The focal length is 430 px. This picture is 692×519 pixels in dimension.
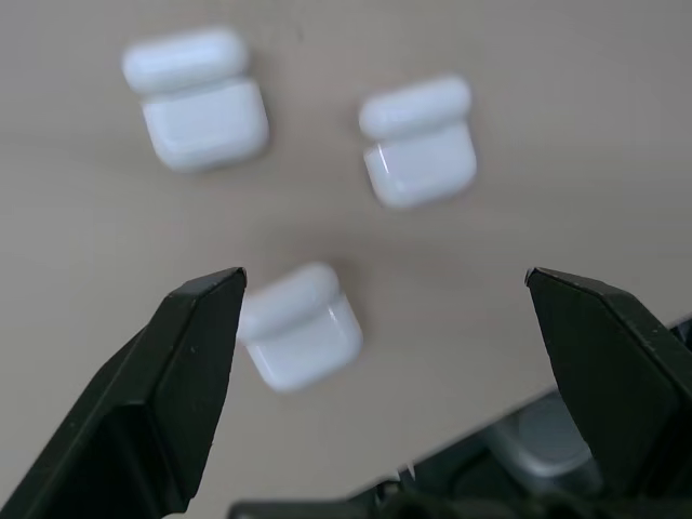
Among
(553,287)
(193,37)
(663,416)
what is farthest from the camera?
(193,37)

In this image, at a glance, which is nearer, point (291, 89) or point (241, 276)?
point (241, 276)

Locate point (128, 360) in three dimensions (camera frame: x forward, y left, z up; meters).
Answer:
(0.064, 0.033, -0.015)

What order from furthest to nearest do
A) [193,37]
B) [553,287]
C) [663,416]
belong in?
1. [193,37]
2. [553,287]
3. [663,416]

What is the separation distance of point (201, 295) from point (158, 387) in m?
0.020

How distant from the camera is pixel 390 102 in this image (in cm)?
16.7

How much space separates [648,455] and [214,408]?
0.072m

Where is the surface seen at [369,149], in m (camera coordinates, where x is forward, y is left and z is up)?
(0.188, -0.009, 0.049)

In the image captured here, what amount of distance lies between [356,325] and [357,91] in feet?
0.342

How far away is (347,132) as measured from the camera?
189 millimetres

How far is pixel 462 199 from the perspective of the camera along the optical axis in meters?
0.200

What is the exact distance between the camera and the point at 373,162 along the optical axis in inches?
7.28

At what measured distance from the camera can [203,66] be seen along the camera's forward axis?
0.160 metres

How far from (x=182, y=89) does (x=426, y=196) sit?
0.107 m

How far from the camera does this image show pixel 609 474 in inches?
2.79

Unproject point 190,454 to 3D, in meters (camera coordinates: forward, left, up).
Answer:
(0.069, 0.026, -0.032)

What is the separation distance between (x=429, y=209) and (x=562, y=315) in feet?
0.380

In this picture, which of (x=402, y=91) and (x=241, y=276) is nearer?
(x=241, y=276)

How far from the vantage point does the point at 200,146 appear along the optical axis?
0.556 feet

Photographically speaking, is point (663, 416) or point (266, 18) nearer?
point (663, 416)

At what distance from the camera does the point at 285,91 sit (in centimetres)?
18.4

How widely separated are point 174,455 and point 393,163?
0.465ft

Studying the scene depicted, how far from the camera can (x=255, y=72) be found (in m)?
0.182
